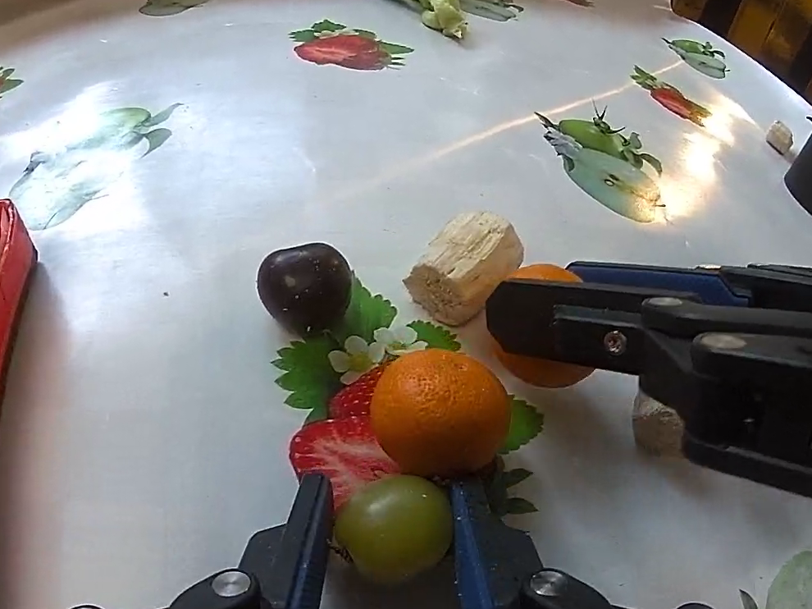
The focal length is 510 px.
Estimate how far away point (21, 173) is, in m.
0.19
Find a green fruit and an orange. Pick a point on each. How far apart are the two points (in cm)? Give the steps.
Green fruit: at (397, 528), depth ≈ 10.5 cm
Orange: at (438, 405), depth ≈ 11.8 cm
Offset in the image plane ≈ 2.7 cm
Depth offset = 11.8 − 10.5 = 1.3 cm
Distance = √(offset in the image plane² + depth offset²) = √(2.7² + 1.3²) = 3.0 cm
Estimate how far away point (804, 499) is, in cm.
14.5
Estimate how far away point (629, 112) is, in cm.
28.7
